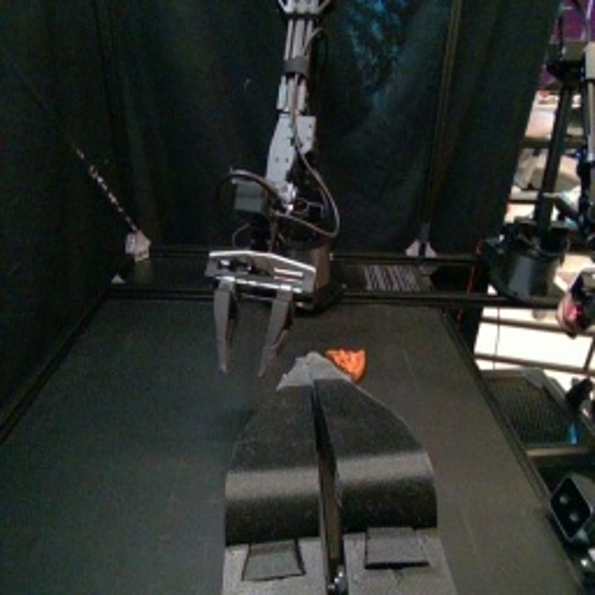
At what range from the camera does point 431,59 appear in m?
0.924

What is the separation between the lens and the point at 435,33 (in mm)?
905
